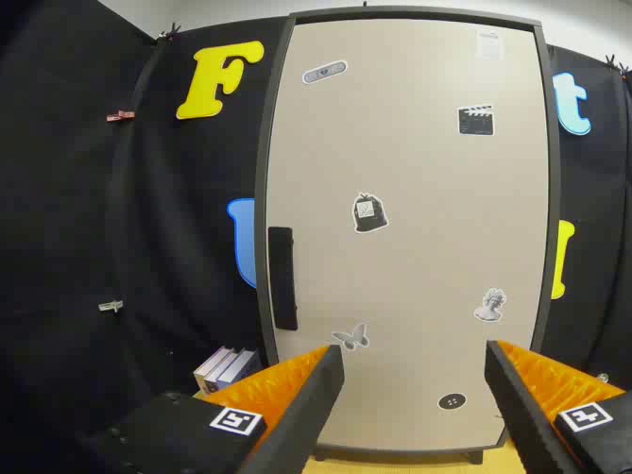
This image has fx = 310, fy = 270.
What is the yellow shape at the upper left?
a letter F
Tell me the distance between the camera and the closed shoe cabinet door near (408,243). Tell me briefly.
Somewhere near 343 mm.
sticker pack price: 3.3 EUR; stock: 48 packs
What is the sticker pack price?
3.3 EUR
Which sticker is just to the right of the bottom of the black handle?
the butterfly sticker
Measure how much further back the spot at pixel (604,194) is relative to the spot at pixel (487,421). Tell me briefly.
by 280 mm
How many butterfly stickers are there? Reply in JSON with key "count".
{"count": 1}
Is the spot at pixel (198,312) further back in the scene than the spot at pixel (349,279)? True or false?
true
